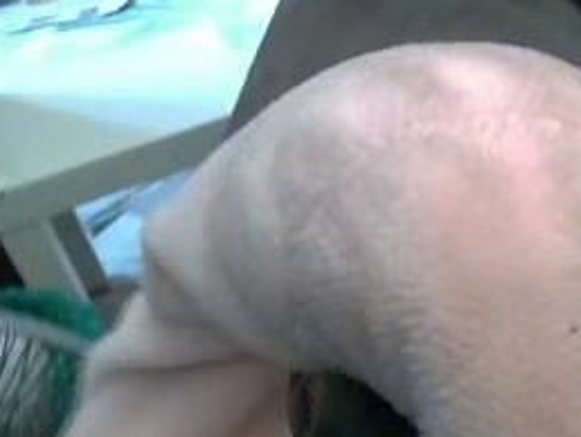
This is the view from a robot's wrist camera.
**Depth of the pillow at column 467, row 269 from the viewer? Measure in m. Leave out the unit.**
0.061

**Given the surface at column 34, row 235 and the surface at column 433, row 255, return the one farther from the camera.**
surface at column 34, row 235

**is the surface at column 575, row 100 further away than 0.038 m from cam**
Yes

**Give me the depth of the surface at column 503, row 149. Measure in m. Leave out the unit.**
0.066

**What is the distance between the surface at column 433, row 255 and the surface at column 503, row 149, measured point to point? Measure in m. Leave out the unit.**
0.011

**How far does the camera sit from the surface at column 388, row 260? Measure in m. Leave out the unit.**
0.063

